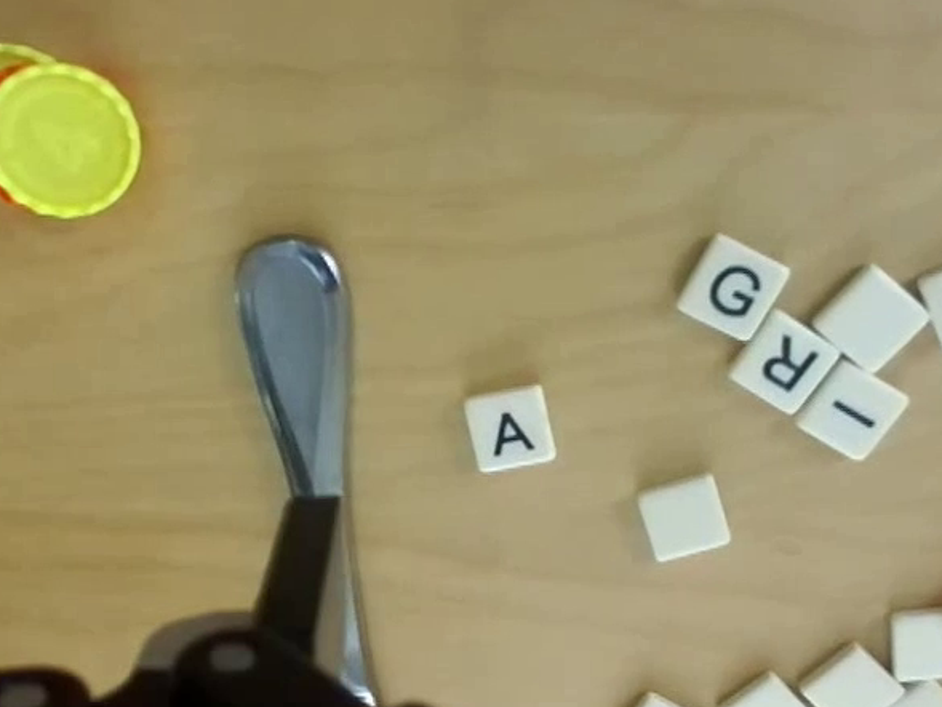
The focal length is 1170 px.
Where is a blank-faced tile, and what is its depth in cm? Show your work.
Position in the image: (874, 315)
Edges: (840, 350), (902, 287)
Size in the image = sqrt((902 - 840)^2 + (350 - 287)^2) = 88 px
Actual size: about 1.9 cm
Distance from the camera = focal length * actual size / size in the image = 1170 * 1.9 / 88 = 25.3 cm
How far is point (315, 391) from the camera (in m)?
0.271
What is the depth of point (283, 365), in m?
0.269
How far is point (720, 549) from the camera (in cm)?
28.5
